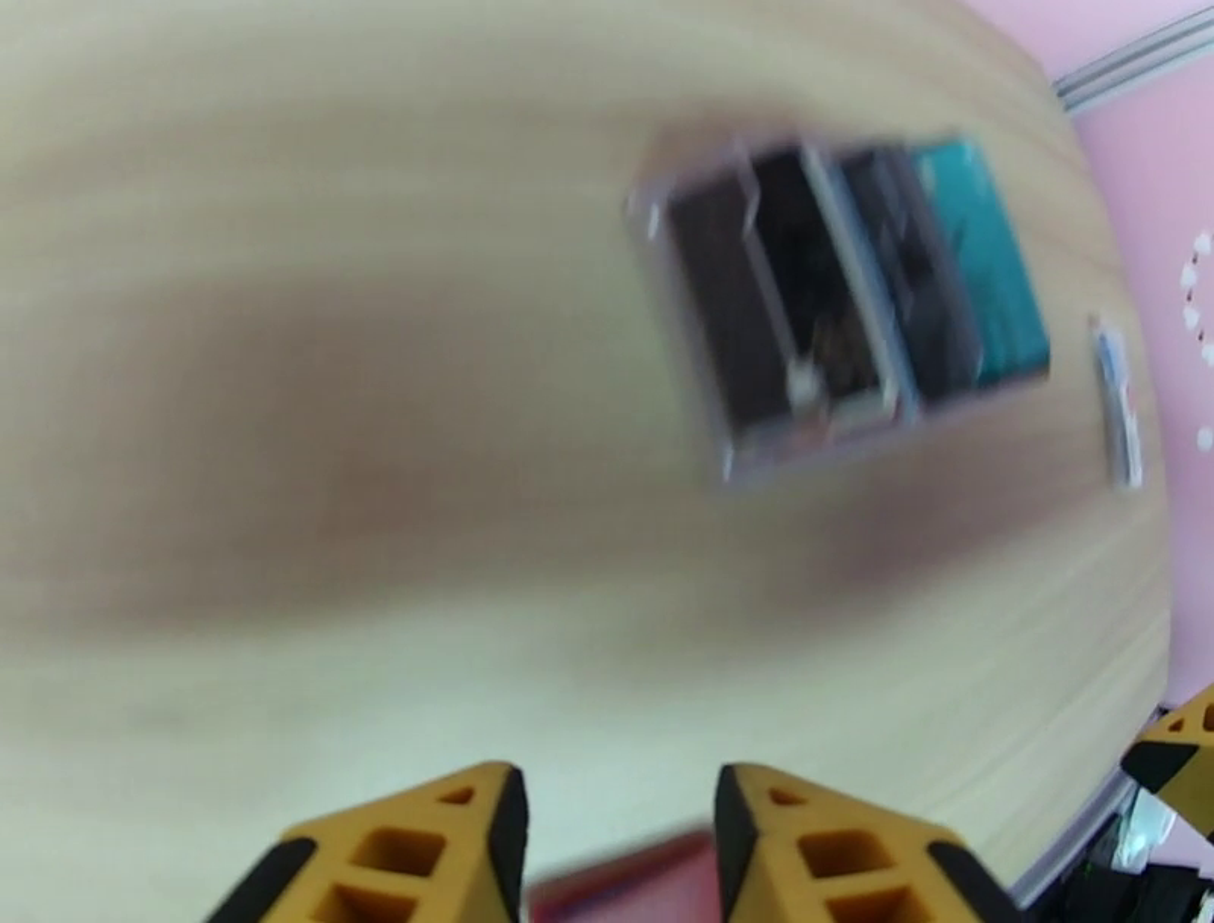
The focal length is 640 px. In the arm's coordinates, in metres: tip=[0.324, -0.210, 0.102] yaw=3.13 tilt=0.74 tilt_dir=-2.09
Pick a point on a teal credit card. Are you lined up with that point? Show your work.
Teal credit card: at (955, 175)
Where the gripper would land if lowered straight down: (485, 683)
Gap right in the picture: about 0.140 m
Gap up in the picture: about 0.170 m
Picture right, in the arm's axes = (cos(yaw), sin(yaw)) = (cos(3.13), sin(3.13)) = (-1.000, 0.012)
Picture up, in the arm's axes = (-sin(yaw), cos(yaw)) = (-0.012, -1.000)
Move = gap right * picture right + gap up * picture up = 0.140 * (-1.000, 0.012) + 0.170 * (-0.012, -1.000) = (-0.142, -0.168) m
New position = tip + move = (0.324, -0.210) + (-0.142, -0.168) = (0.182, -0.378) m
Distance to move = sqrt((-0.142)^2 + (-0.168)^2) = 0.220 m
Lined up (within 0.02 m)? 0.220 >= 0.02, so no
